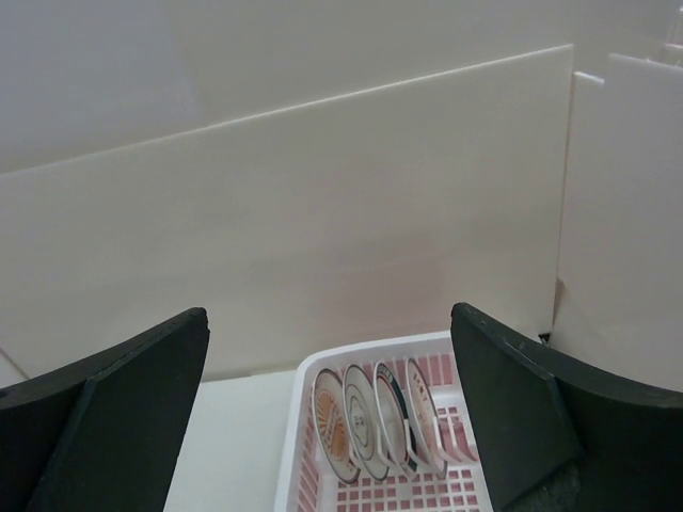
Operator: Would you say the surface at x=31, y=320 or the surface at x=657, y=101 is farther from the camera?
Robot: the surface at x=31, y=320
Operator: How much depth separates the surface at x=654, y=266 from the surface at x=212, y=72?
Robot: 119 mm
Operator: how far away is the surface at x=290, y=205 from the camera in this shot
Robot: 713 mm
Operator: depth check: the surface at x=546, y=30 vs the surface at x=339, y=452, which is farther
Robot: the surface at x=339, y=452
